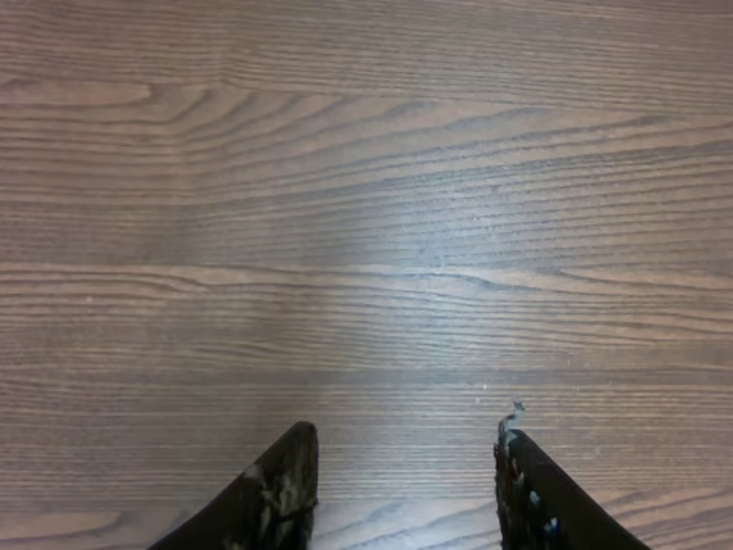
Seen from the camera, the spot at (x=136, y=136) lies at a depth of 35.0 cm.
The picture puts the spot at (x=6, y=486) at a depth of 33.9 cm.
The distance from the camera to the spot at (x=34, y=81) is 35.1 cm.
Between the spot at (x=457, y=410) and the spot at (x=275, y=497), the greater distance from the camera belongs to the spot at (x=457, y=410).
